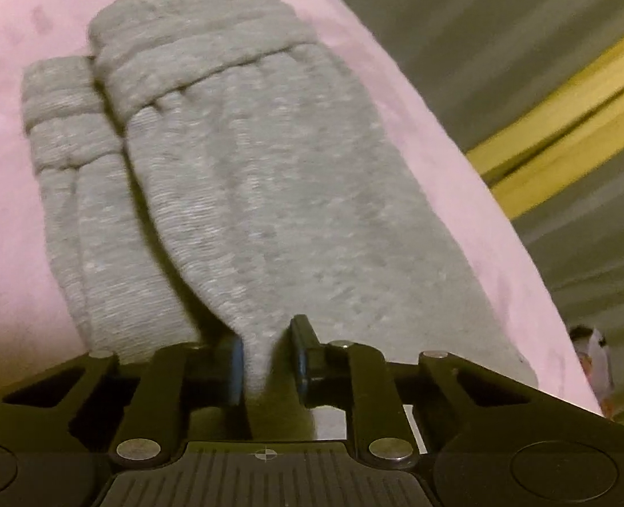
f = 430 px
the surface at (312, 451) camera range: 2.6 inches
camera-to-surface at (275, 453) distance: 2.5 inches
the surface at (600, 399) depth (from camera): 44.1 inches
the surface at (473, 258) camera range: 13.9 inches
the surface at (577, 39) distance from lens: 31.3 inches
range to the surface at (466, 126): 41.3 inches
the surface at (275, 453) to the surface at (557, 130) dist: 43.6 inches
